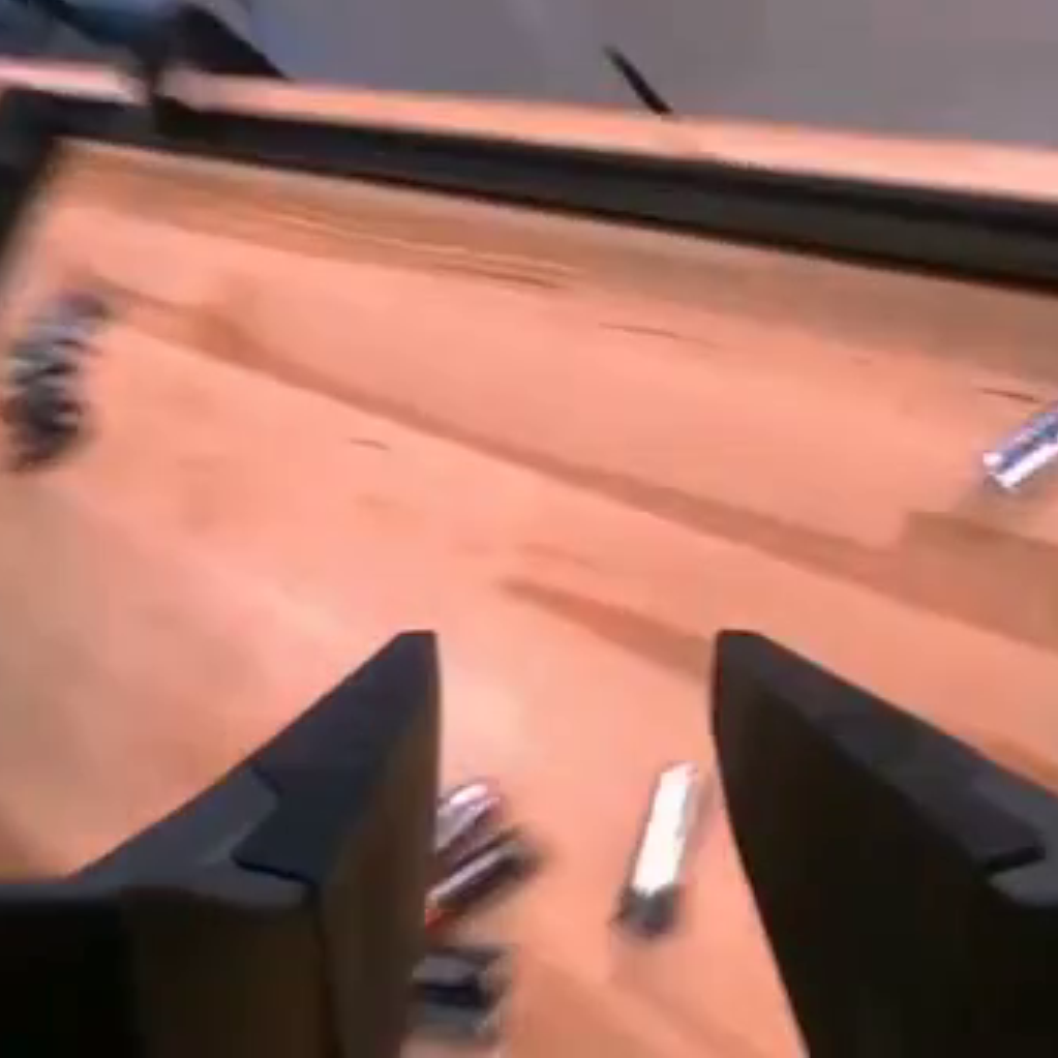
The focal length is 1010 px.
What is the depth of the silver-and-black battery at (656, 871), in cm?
29.2
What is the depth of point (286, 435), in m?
0.426
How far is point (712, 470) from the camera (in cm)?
32.3
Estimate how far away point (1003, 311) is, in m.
0.291
